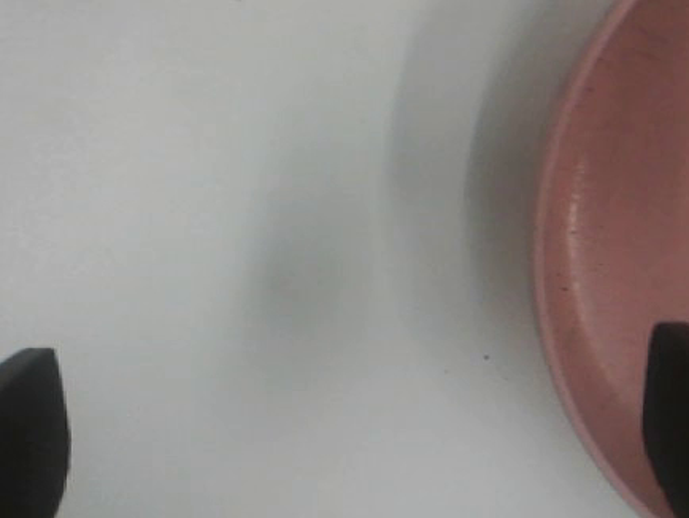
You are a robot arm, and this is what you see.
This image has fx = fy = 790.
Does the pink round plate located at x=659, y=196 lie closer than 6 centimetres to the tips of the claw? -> No.
